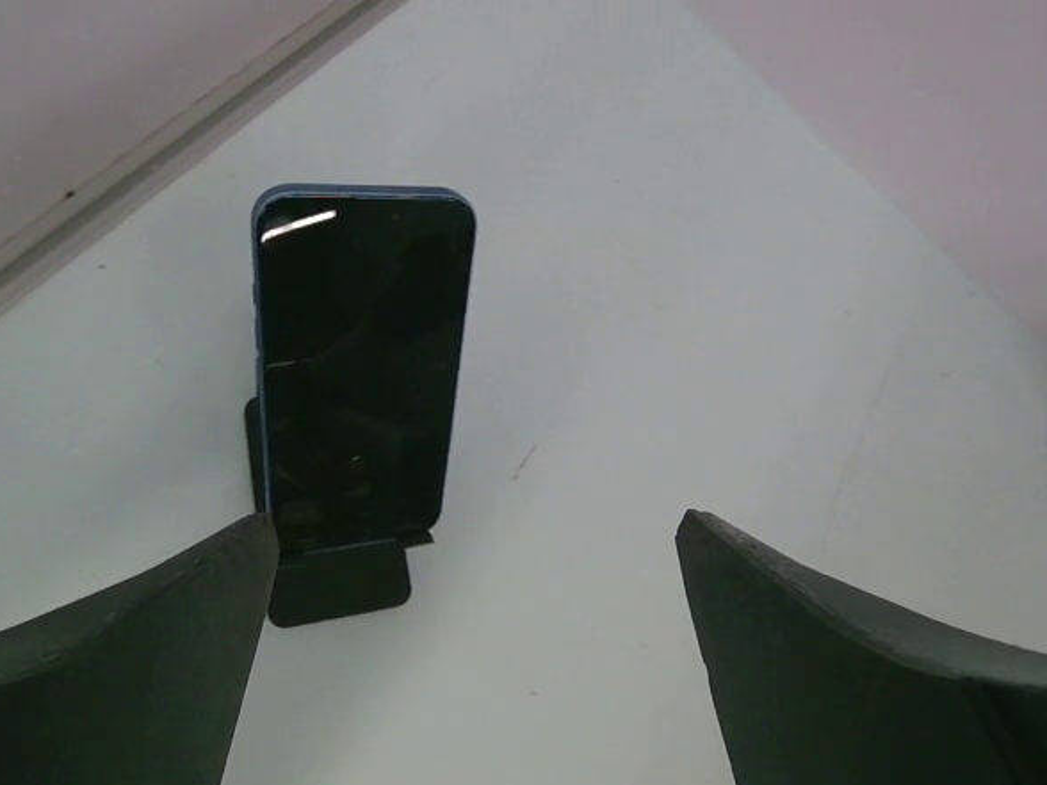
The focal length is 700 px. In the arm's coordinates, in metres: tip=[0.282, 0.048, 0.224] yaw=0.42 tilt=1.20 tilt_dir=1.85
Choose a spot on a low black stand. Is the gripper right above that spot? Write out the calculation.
Low black stand: at (337, 581)
Spot straight below the gripper: (336, 588)
Offset right in the image: about 0.000 m
Offset up in the image: about 0.003 m
Image right, in the arm's axes = (cos(yaw), sin(yaw)) = (cos(0.42), sin(0.42)) = (0.913, 0.408)
Image up, in the arm's axes = (-sin(yaw), cos(yaw)) = (-0.408, 0.913)
Move = offset right * image right + offset up * image up = 0.000 * (0.913, 0.408) + 0.003 * (-0.408, 0.913) = (-0.001, 0.003) m
Target = tip + move = (0.282, 0.048) + (-0.001, 0.003) = (0.281, 0.051) m
Length of the move = sqrt((-0.001)^2 + 0.003^2) = 0.003 m
Lined up (within 0.02 m)? 0.003 < 0.02, so yes
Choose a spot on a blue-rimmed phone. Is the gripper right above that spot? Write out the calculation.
Blue-rimmed phone: at (364, 364)
Spot straight below the gripper: (336, 588)
Offset right in the image: about -0.011 m, after correcting for the viewing angle (in raw pixels, the point is right of the landing spot)
Offset up in the image: about 0.069 m
Image right, in the arm's axes = (cos(yaw), sin(yaw)) = (cos(0.42), sin(0.42)) = (0.913, 0.408)
Image up, in the arm's axes = (-sin(yaw), cos(yaw)) = (-0.408, 0.913)
Move = offset right * image right + offset up * image up = -0.011 * (0.913, 0.408) + 0.069 * (-0.408, 0.913) = (-0.038, 0.059) m
Target = tip + move = (0.282, 0.048) + (-0.038, 0.059) = (0.244, 0.107) m
Length of the move = sqrt((-0.038)^2 + 0.059^2) = 0.070 m
Lined up (within 0.02 m)? 0.070 >= 0.02, so no
